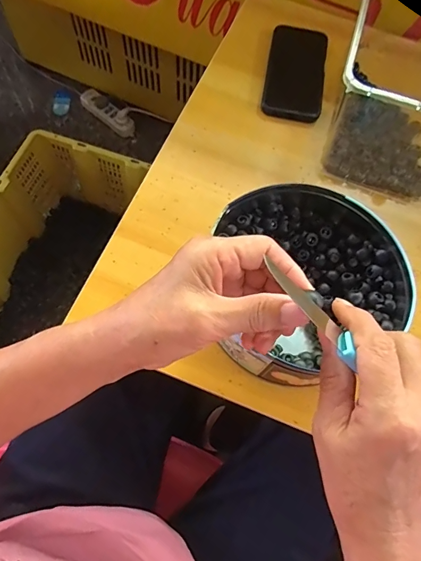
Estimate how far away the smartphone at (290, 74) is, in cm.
55.2
